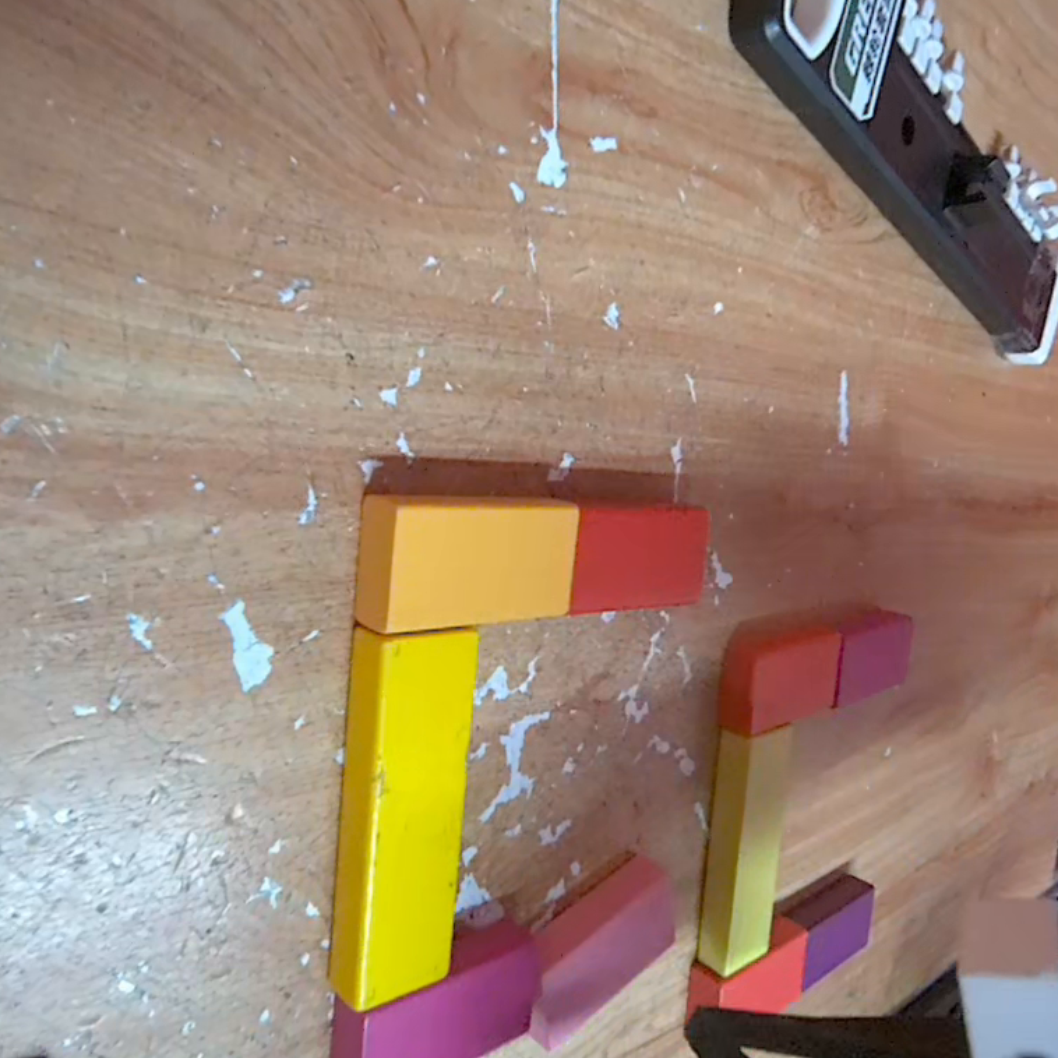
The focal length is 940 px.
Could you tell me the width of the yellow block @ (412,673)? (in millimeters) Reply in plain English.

About 32 mm across.

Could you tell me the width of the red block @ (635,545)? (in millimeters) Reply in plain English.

About 29 mm across.

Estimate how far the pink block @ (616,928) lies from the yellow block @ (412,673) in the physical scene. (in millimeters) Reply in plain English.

Estimated: 130 mm.

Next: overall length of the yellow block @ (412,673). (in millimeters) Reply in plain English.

Looks like 91 mm.

